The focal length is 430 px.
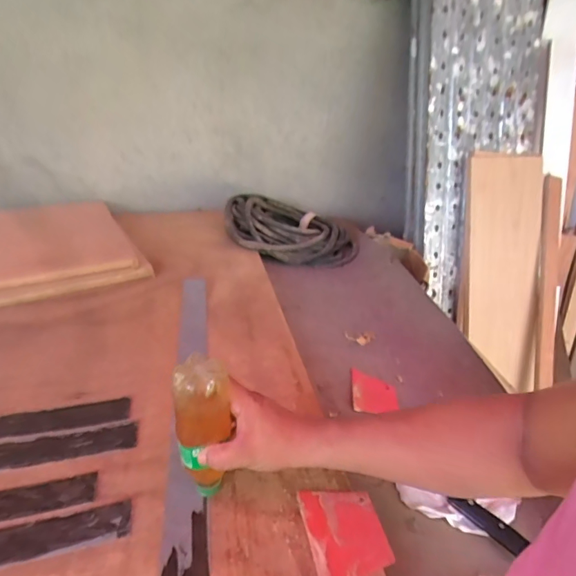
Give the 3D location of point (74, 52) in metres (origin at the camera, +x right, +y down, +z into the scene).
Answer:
(-0.556, -0.611, 1.129)

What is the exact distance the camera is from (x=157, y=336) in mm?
776

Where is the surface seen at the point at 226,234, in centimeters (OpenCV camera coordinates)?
(-16.4, -14.3, 116.5)

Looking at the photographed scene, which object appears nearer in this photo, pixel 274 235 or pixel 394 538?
pixel 394 538

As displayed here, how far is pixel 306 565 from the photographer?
0.443 m

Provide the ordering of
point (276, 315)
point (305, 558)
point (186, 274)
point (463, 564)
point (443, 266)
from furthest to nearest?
point (443, 266)
point (186, 274)
point (276, 315)
point (463, 564)
point (305, 558)

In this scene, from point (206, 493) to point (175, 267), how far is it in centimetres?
63.1

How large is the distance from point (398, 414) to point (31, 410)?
51.7cm

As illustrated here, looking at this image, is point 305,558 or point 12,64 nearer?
point 305,558

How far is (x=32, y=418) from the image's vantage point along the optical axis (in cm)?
60.7

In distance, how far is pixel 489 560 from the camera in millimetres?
520

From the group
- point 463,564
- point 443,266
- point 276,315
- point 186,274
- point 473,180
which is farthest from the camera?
point 443,266

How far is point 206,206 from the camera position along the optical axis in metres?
1.459

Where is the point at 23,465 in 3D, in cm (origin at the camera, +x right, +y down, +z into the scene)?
(-32.8, 21.9, 53.8)

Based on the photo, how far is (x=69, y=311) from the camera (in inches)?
33.17

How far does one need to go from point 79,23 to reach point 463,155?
1.064 metres

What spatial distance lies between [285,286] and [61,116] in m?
0.798

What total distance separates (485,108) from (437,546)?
1.059m

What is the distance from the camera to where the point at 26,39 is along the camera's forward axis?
108.4cm

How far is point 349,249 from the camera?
1297mm

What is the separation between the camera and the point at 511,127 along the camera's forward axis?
46.79 inches

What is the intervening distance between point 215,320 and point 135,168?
2.392ft

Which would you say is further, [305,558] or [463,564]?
[463,564]
